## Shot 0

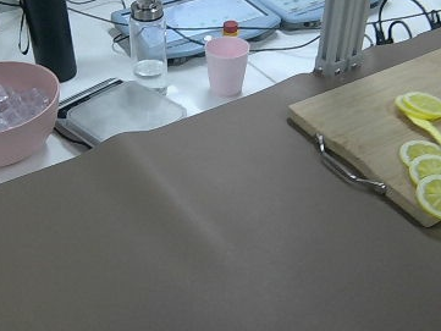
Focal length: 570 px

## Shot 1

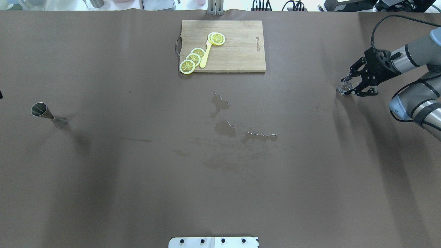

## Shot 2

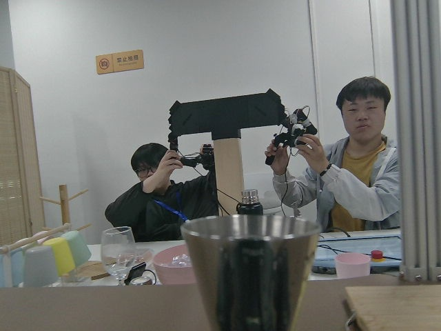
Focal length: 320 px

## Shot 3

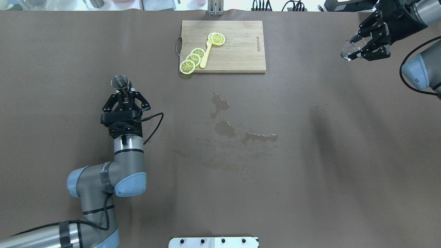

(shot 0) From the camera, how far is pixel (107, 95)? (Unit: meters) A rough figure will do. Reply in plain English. From the lens, pixel (107, 95) is about 0.91 m away.
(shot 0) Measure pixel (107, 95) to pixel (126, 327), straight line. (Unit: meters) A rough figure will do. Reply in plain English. Pixel (107, 95) and pixel (126, 327) sit about 0.48 m from each other.
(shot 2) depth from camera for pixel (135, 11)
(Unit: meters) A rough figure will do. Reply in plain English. The z-distance from the camera to pixel (135, 11) is 2.53 m.
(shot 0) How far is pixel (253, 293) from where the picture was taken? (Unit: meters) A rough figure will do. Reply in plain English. The camera sees pixel (253, 293) at a depth of 0.54 m.
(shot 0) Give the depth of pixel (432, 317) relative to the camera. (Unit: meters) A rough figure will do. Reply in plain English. Pixel (432, 317) sits 0.52 m from the camera.
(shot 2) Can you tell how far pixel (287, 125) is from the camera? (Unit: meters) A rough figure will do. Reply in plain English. Pixel (287, 125) sits 1.19 m from the camera.
